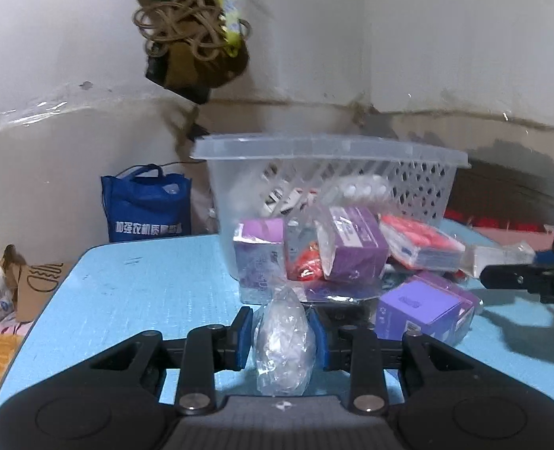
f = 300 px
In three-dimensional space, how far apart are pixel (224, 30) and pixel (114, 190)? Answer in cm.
50.8 cm
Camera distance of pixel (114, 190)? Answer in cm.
72.2 cm
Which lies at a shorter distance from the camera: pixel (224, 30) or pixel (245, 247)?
Pixel (245, 247)
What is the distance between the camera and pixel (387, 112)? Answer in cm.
124.0 cm
